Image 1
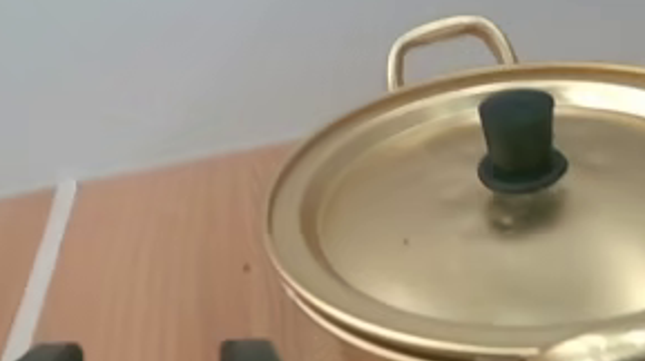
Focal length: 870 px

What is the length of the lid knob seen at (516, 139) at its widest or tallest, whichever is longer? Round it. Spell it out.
Three centimetres.
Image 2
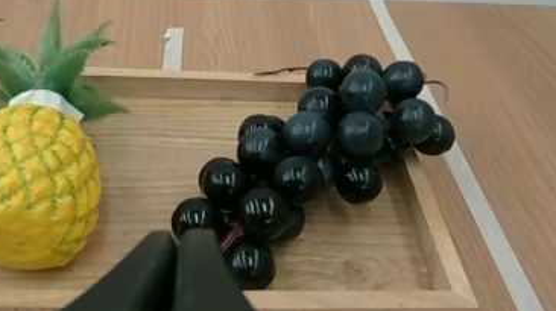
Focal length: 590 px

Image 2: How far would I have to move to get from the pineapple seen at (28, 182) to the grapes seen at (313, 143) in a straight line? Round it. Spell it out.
Twelve centimetres.
